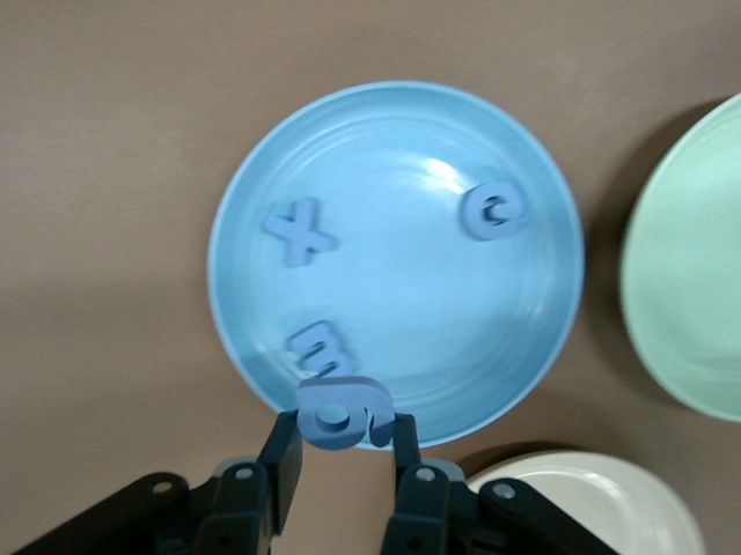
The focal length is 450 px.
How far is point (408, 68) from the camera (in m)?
0.241
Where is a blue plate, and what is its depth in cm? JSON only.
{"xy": [454, 317], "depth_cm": 26.5}
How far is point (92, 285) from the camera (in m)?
0.253
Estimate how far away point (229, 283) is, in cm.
23.6
